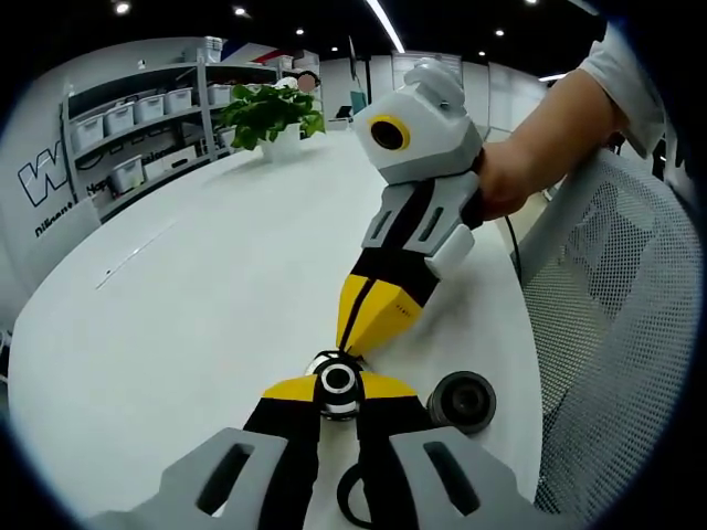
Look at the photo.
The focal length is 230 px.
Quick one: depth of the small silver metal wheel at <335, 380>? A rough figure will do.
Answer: 13 cm
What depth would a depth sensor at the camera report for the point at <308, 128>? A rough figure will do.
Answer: 67 cm
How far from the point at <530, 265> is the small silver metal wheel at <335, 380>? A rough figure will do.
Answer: 26 cm
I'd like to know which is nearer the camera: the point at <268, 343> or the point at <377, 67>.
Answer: The point at <268, 343>
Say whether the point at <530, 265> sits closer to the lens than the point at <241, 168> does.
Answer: Yes
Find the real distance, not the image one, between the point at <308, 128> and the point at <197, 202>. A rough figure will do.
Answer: 44 cm
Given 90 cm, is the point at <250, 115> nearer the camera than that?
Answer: Yes
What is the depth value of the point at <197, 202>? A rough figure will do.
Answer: 46 cm
